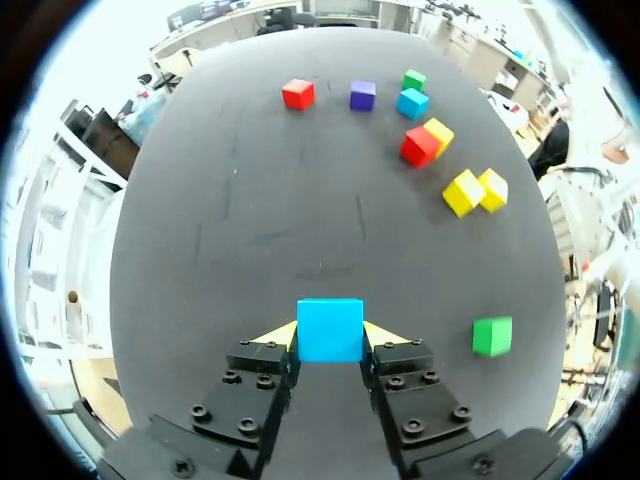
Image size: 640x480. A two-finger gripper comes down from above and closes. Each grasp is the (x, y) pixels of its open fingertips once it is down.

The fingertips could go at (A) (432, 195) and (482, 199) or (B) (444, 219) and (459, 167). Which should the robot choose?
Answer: B

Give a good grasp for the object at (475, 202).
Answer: [[439, 172], [478, 224]]

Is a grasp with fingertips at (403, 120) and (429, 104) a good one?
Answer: Yes

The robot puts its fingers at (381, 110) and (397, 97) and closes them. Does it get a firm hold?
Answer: No

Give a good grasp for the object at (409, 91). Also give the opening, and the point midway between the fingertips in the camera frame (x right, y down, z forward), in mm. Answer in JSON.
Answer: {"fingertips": [[394, 99], [421, 120]], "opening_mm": 52, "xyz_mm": [106, -184, 229]}

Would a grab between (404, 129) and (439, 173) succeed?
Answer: Yes

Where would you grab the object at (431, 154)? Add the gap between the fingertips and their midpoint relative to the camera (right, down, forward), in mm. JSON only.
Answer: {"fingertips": [[405, 122], [447, 174]], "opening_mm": 86, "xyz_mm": [113, -115, 210]}

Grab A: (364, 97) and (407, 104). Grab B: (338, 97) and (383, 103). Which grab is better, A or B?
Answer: B

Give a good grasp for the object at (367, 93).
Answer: [[341, 98], [380, 103]]

